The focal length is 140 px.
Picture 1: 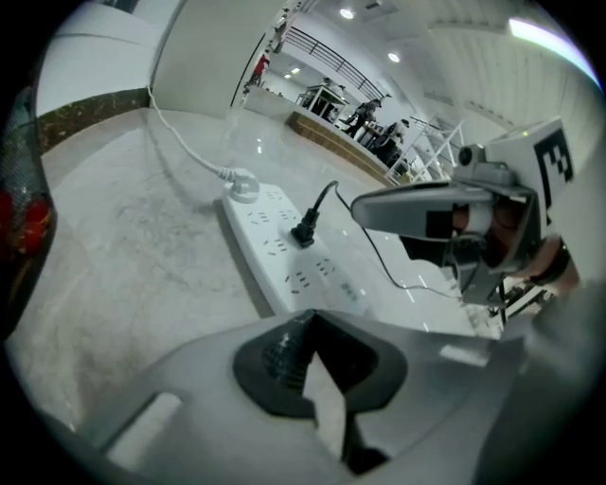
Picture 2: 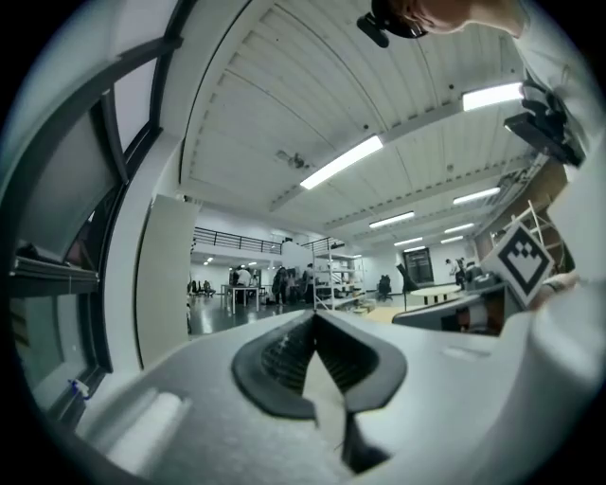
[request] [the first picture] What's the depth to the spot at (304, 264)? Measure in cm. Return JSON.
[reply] {"result_cm": 14}
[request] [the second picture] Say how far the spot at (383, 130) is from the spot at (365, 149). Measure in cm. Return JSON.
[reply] {"result_cm": 51}
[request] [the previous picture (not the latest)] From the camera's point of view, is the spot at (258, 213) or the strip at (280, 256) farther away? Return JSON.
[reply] {"result": "spot at (258, 213)"}
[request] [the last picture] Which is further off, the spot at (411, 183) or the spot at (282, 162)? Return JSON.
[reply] {"result": "spot at (411, 183)"}
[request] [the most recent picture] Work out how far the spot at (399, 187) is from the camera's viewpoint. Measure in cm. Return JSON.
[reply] {"result_cm": 259}
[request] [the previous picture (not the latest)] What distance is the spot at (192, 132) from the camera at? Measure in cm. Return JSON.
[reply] {"result_cm": 28}
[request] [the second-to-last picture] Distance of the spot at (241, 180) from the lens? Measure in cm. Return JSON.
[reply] {"result_cm": 14}
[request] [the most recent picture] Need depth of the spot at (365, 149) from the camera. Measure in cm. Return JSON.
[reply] {"result_cm": 138}
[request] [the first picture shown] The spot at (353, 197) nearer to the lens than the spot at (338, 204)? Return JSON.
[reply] {"result": false}
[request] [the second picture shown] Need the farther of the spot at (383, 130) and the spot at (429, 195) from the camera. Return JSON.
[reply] {"result": "spot at (429, 195)"}
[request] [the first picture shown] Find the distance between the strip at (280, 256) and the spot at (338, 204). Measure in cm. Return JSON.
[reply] {"result_cm": 29}
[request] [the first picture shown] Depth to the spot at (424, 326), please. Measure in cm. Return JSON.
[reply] {"result_cm": 22}
